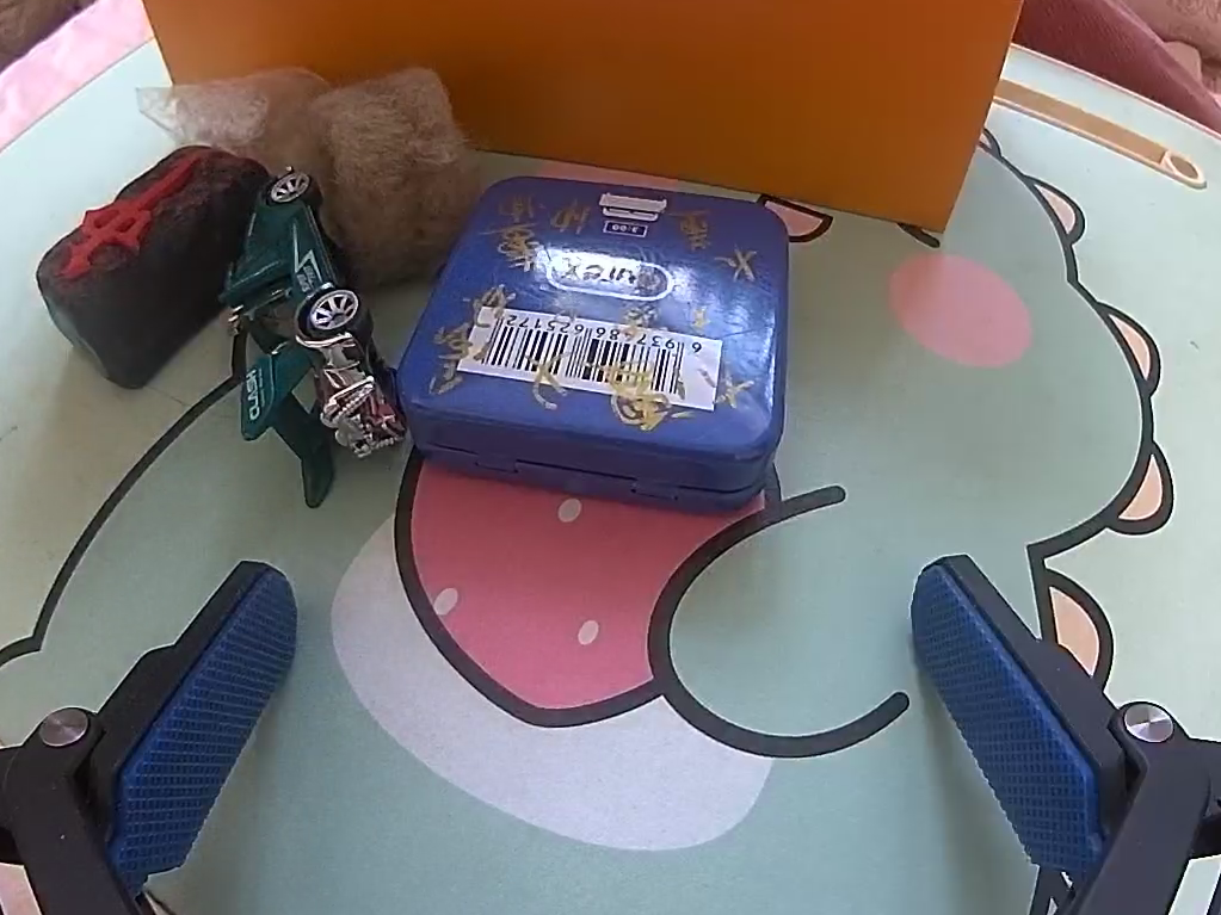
Sliding the blue tin at [598, 345] over to the orange box at [811, 75] would move it in the image in this vertical direction: up.
Carrying the blue tin at [598, 345] to the orange box at [811, 75] means a horizontal move to the right in the frame.
